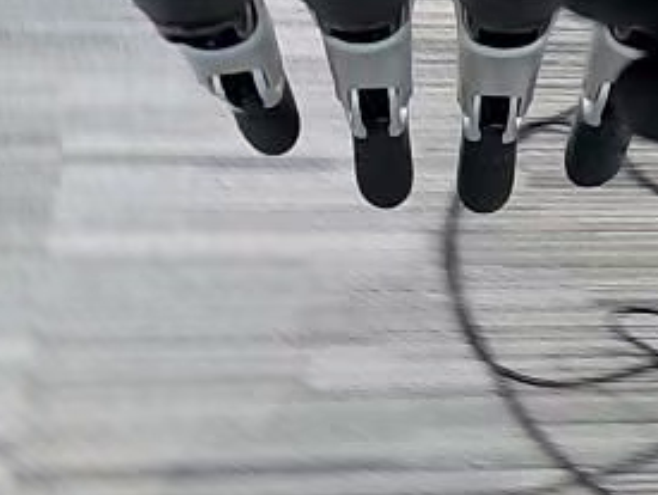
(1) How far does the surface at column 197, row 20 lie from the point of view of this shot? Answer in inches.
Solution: It's about 4.7 inches away.
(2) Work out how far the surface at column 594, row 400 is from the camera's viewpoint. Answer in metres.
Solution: Roughly 0.598 metres.
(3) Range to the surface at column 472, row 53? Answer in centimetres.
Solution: About 14.0 centimetres.
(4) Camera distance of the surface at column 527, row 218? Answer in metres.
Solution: 0.650 metres from the camera.
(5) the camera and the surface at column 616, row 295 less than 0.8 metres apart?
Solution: yes
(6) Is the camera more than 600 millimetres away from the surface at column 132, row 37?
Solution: yes
